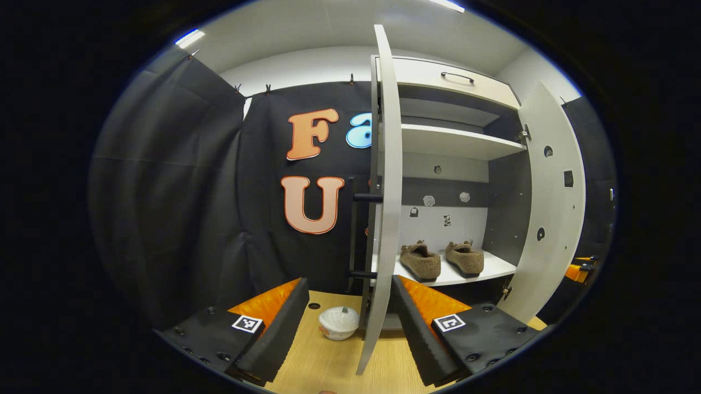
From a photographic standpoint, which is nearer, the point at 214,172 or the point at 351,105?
the point at 214,172

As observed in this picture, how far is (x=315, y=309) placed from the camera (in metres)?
0.646

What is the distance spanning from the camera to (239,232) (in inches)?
28.01

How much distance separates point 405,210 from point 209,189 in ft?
2.783

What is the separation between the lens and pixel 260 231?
0.810 metres

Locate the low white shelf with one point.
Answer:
(495, 269)

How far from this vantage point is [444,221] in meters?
0.632

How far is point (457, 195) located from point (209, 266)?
113.4 cm

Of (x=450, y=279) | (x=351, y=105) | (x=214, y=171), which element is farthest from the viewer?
(x=351, y=105)

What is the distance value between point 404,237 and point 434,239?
0.131 metres

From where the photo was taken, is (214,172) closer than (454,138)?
No

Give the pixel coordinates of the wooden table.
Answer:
[327, 362]

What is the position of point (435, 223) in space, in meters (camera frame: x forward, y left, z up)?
(0.638, -0.341, -0.118)

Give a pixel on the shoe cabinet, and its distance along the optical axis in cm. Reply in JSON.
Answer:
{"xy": [448, 143], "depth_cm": 49.6}

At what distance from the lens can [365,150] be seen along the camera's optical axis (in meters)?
0.783

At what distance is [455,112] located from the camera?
0.559 m

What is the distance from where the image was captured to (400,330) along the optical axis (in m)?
0.387

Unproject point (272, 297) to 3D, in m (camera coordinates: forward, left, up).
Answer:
(0.100, 0.057, -0.083)

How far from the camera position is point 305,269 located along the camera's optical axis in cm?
83.9

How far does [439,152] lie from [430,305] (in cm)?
65.6
